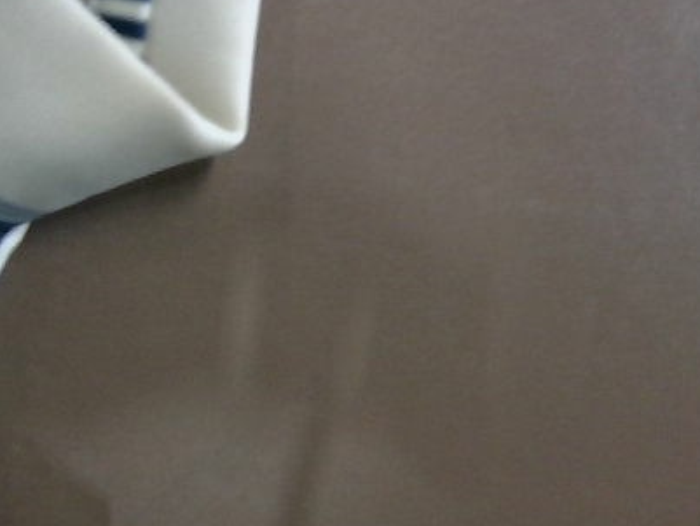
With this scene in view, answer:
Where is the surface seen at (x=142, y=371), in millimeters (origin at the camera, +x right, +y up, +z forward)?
(-40, -21, 158)

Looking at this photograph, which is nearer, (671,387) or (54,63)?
(54,63)

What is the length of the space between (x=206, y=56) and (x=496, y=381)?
0.315 ft

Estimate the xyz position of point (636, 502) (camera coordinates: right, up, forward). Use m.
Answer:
(0.070, -0.058, 0.203)

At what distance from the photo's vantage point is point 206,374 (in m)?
0.162

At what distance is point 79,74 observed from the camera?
133mm

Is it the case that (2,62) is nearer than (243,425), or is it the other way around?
(2,62)

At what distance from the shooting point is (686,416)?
8.03 inches

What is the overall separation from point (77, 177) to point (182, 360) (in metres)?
0.043

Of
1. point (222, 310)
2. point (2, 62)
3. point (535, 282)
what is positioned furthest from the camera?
point (535, 282)

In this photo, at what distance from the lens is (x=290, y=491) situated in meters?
0.173

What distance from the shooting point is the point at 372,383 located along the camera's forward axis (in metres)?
0.175

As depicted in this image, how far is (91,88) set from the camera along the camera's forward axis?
13.4cm

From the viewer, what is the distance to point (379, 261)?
0.170m

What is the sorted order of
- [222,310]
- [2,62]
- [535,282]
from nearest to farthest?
[2,62], [222,310], [535,282]

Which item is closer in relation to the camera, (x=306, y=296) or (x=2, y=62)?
(x=2, y=62)

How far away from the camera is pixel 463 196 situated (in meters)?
0.174

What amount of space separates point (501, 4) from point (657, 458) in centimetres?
11.6

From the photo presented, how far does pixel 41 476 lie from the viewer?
0.156 metres

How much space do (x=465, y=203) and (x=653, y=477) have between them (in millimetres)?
87

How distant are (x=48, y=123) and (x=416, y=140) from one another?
0.073 meters

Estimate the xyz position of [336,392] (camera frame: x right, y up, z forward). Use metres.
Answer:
(-0.003, -0.027, 0.172)

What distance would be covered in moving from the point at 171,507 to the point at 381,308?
0.058 m
